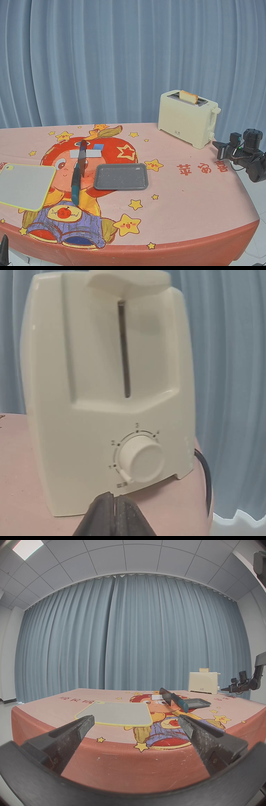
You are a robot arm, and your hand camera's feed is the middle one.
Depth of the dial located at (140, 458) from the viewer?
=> It's about 11.0 centimeters away.
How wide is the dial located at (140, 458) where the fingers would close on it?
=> Something like 3.1 centimeters.
